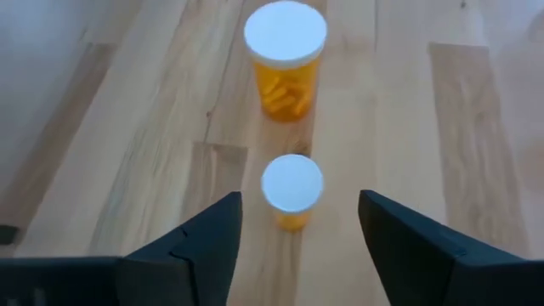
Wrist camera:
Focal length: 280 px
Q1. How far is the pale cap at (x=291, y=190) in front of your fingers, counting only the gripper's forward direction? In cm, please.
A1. ~1.1 cm.

